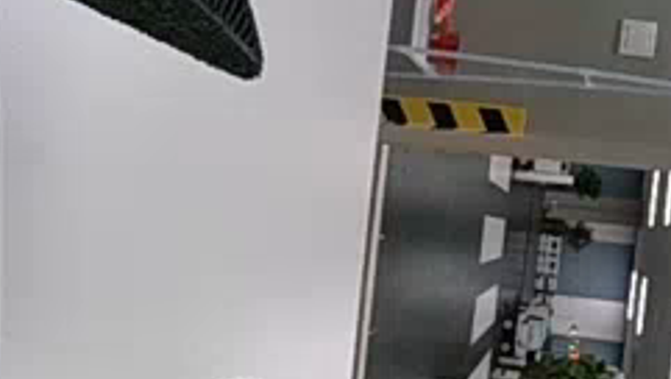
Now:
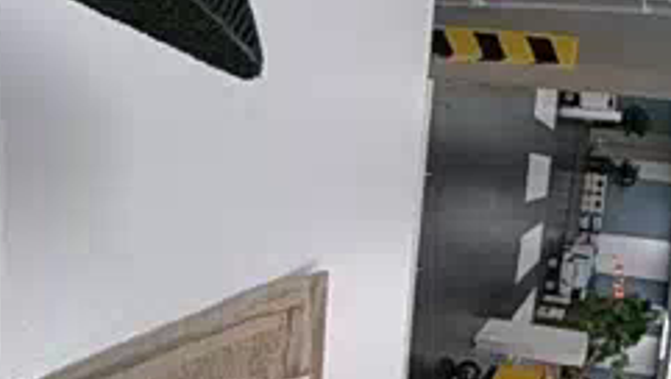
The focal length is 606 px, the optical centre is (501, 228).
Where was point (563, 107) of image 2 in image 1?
[517, 171]
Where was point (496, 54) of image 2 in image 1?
[449, 123]
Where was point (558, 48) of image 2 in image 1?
[508, 119]
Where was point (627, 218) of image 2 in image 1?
[582, 279]
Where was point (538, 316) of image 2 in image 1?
[494, 378]
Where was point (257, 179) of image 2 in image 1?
[211, 255]
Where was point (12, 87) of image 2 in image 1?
[9, 188]
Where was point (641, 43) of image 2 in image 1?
[585, 115]
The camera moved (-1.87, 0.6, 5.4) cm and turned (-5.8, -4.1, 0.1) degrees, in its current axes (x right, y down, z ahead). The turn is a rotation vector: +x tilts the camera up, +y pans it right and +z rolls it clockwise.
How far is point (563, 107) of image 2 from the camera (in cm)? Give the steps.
In image 1: (517, 171)
Lens distortion: small
Corrected for the turn = (517, 171) rotated by (5.8, 4.1, -0.1) degrees = (561, 108)
Disparity in x = 561 - 563 = -2 px, too small to triangulate
Depth ~ 896.7 cm
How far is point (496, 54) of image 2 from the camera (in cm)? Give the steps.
In image 1: (449, 123)
Lens distortion: small
Corrected for the turn = (449, 123) rotated by (5.8, 4.1, -0.1) degrees = (492, 59)
Disparity in y = 59 - 54 = 5 px, too small to triangulate
Depth ~ 210.7 cm
